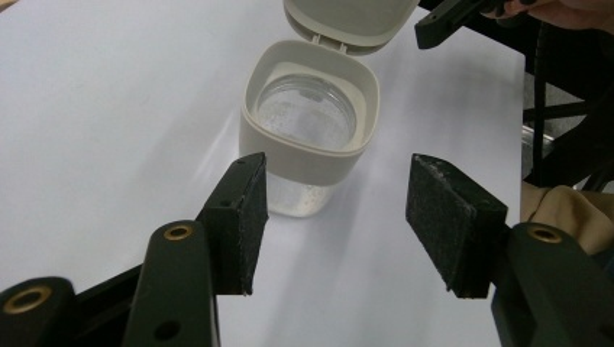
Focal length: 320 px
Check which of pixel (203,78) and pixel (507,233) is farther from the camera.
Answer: pixel (203,78)
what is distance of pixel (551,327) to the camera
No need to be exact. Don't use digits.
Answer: five centimetres
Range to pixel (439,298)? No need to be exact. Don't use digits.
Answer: twenty-four centimetres
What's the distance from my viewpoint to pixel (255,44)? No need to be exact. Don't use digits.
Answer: thirty-two centimetres
